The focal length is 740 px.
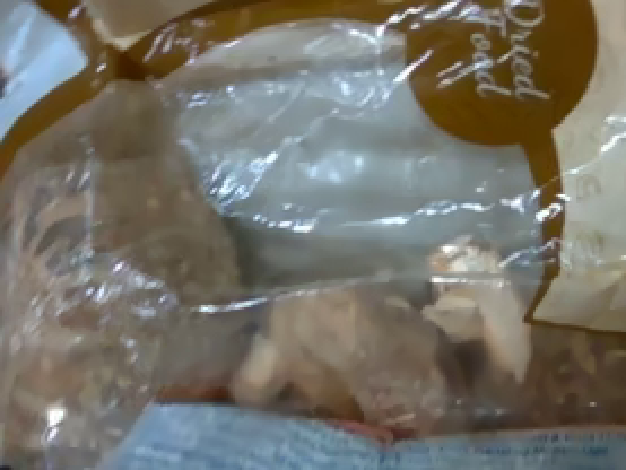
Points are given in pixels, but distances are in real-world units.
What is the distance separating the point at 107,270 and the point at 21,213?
18 mm

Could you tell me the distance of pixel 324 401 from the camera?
108mm

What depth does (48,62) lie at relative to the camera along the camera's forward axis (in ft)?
0.393

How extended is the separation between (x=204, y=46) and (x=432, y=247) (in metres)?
0.046

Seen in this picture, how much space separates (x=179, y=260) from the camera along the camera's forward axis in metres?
0.114

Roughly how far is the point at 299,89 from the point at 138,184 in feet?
0.095

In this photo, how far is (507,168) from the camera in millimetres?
106

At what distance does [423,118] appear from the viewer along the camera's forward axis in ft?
0.351

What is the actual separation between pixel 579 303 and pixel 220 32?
6.7 cm

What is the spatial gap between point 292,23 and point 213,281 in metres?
0.041

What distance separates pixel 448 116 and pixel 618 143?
24 mm

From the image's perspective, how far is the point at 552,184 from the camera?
0.104m

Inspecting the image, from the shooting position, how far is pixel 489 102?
0.105m

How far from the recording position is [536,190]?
0.105 m

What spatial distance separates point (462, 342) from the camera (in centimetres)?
10.6

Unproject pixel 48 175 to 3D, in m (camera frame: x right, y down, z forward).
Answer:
(-0.041, -0.009, 0.119)

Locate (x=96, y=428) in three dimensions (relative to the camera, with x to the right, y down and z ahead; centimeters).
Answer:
(-3.3, 3.0, 11.6)

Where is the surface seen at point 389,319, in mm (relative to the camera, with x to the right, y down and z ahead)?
(12, 12, 107)
